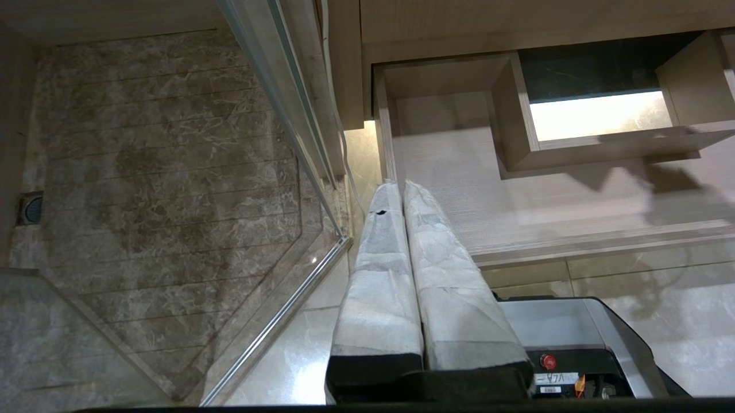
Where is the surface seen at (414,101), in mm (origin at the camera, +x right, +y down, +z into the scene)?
(112, -240, 804)

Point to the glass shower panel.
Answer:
(289, 84)

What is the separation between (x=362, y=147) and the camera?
1.07m

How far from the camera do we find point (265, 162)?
1.05m

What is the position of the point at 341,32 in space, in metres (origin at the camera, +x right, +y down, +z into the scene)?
(-0.032, -0.260, 0.537)

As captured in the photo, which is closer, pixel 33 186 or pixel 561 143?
pixel 561 143

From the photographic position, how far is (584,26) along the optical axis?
58.5 centimetres

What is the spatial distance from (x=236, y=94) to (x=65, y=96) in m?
0.54

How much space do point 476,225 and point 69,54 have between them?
1.35m

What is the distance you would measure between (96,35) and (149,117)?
13.63 inches

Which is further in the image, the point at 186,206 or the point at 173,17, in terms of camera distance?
the point at 173,17

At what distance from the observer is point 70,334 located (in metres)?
0.95

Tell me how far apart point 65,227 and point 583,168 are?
4.322 ft

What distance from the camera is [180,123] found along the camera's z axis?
109.3cm

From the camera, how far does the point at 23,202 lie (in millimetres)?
1058

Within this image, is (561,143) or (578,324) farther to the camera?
(578,324)

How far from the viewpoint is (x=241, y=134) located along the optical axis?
1078 millimetres

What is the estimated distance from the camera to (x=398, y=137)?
30.96 inches
